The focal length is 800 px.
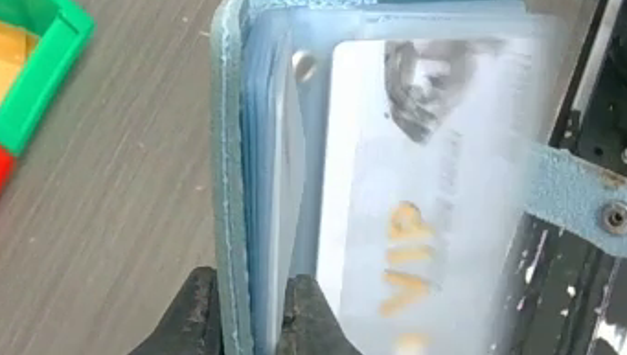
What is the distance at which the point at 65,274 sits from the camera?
53.0 centimetres

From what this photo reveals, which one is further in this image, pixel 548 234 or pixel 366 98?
pixel 548 234

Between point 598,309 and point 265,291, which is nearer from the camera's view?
point 265,291

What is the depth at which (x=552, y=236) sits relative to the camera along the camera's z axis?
55.3 centimetres

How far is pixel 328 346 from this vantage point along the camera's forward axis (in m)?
0.102

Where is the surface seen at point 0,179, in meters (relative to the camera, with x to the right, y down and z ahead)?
(-0.214, 0.001, 0.530)

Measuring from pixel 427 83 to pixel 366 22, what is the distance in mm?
21

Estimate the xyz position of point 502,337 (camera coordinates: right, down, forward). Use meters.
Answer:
(0.122, 0.104, 0.521)

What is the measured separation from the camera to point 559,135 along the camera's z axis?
1.931ft

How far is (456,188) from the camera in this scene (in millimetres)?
181

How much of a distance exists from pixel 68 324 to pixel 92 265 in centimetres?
4.3

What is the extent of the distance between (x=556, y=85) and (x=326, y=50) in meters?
0.489

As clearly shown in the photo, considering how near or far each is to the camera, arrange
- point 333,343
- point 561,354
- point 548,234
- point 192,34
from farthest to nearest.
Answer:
point 192,34
point 548,234
point 561,354
point 333,343

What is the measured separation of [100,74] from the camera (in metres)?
0.596

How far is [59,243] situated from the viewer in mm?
539

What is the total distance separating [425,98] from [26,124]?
43.4cm

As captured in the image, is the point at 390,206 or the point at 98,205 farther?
the point at 98,205

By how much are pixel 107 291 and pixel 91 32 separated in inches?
7.72

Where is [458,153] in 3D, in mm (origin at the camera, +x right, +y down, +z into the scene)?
(32, -5, 179)

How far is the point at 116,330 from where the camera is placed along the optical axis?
51.5cm

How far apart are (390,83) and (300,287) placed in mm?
53

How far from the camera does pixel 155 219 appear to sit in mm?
548

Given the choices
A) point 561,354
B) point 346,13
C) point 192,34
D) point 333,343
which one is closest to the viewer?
point 333,343
